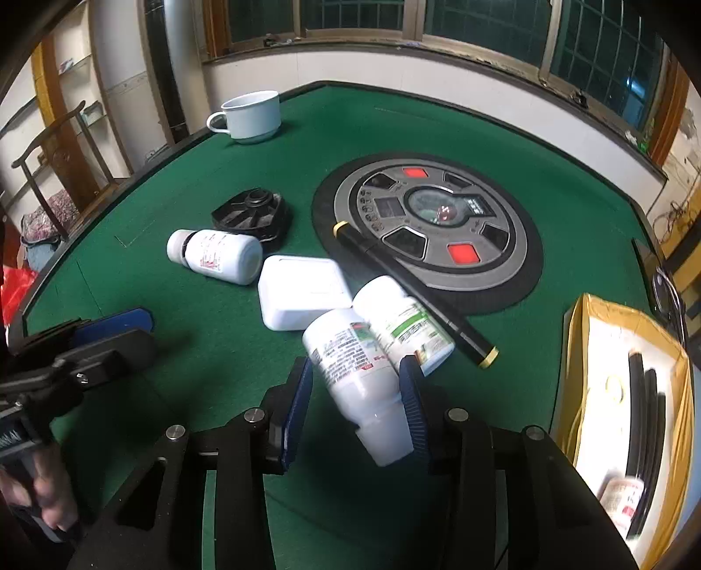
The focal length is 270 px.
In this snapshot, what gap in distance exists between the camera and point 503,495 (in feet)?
0.34

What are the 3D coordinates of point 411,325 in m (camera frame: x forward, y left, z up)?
(0.133, -0.031, -0.015)

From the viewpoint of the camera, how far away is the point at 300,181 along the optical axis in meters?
0.26

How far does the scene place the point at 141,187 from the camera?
284 millimetres

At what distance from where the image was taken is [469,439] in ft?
0.22

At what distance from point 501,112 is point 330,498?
1344 millimetres

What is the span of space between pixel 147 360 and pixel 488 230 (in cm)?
26.9

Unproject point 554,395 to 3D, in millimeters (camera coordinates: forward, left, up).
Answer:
(139, -142, -69)

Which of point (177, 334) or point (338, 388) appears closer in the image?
point (338, 388)

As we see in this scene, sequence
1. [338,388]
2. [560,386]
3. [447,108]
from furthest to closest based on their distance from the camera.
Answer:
1. [447,108]
2. [560,386]
3. [338,388]

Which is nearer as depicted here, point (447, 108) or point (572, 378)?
point (572, 378)

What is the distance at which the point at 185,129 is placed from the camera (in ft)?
3.87

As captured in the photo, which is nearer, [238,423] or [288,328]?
[238,423]

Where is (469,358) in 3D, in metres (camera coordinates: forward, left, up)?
(0.157, -0.076, -0.040)

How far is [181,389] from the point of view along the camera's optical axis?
141 mm

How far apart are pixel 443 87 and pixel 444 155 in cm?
97.9

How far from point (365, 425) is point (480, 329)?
0.350 feet

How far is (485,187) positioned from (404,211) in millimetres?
125

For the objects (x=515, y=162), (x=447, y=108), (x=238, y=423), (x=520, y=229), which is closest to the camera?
(x=238, y=423)

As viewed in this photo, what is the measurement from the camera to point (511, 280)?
19.2 cm

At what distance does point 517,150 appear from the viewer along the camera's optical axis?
1.158 feet

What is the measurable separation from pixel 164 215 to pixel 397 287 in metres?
0.26

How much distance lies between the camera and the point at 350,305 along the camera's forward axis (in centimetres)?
14.9
